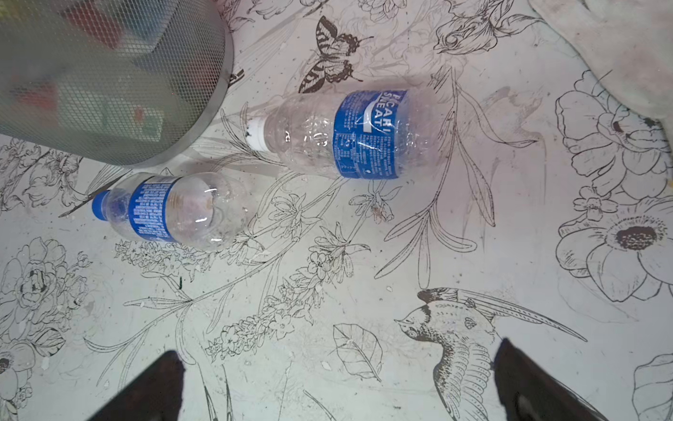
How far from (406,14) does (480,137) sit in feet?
0.45

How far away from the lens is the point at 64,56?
21.7 cm

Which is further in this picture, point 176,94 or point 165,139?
point 165,139

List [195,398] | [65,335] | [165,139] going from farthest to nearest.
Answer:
1. [65,335]
2. [165,139]
3. [195,398]

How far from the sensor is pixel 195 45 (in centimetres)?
29.5

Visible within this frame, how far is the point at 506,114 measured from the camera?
0.26 m

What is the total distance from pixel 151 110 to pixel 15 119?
0.299 feet

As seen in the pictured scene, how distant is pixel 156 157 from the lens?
1.128ft

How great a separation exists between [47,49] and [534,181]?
13.90 inches

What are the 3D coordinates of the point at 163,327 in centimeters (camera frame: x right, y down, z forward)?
(-16.4, 10.3, 31.6)

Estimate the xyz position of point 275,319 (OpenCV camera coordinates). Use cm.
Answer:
(-5.3, 8.7, 28.5)

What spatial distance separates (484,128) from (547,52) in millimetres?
78

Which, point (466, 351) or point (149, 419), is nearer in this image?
point (149, 419)

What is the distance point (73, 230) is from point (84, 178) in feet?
0.19

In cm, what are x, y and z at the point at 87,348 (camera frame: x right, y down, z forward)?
(-25.1, 12.9, 33.7)

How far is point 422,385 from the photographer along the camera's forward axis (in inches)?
9.56

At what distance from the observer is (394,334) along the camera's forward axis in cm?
25.4

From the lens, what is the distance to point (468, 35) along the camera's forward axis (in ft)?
0.92

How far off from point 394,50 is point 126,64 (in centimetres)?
23.0

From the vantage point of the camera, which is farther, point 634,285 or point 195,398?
point 195,398

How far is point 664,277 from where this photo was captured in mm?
211

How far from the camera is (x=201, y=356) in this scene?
0.979ft

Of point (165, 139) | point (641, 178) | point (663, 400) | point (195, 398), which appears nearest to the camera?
point (663, 400)
